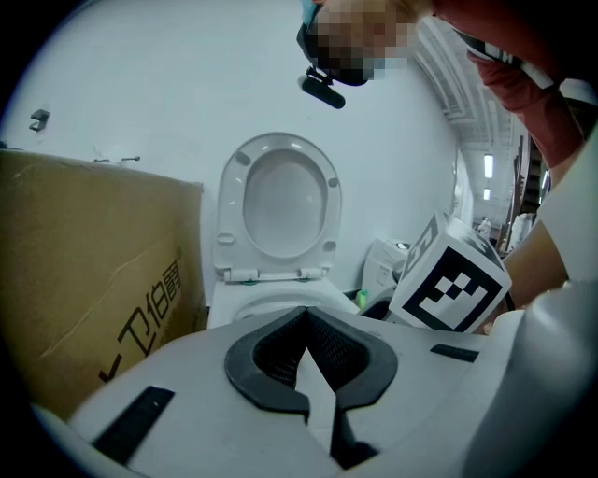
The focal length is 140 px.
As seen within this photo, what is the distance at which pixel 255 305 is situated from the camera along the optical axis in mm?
349

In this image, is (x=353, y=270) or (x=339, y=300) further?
(x=353, y=270)

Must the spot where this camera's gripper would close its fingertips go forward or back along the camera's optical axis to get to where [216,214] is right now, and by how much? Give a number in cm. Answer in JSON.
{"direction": "forward", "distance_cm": 17.8}

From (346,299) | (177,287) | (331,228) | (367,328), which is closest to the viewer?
(367,328)

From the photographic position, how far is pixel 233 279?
0.326 meters

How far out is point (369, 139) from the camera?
0.656 m

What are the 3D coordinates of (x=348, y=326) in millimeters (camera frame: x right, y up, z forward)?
(27, -52, 72)

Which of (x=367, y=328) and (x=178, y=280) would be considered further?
(x=178, y=280)

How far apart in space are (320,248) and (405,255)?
0.479 metres

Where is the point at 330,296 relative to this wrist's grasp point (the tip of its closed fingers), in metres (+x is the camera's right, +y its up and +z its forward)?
(0.074, -0.113, 0.266)

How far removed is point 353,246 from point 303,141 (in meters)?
0.655

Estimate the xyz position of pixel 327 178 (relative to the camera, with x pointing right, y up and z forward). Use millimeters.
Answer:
(77, 172, 392)

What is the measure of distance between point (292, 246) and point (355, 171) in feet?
1.869

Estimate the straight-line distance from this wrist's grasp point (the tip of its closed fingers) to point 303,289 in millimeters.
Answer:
301

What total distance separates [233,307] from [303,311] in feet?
0.824

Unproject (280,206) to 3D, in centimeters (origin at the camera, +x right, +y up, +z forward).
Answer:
(-5.3, 8.1, 36.6)

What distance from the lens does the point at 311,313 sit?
0.308 ft

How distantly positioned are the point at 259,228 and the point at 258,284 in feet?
0.503

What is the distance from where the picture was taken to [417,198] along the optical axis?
948 mm

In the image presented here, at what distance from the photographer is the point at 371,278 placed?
0.768 metres

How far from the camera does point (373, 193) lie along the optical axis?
76.6cm

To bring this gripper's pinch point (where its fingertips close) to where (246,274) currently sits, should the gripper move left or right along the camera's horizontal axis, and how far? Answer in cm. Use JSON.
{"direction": "left", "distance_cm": 14.7}

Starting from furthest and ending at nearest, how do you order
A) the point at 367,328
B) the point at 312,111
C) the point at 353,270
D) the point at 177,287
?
the point at 353,270, the point at 312,111, the point at 177,287, the point at 367,328

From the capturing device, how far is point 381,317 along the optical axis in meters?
0.160

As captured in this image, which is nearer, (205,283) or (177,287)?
(177,287)

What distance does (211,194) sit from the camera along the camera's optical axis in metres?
0.469

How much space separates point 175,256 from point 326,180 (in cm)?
44.7
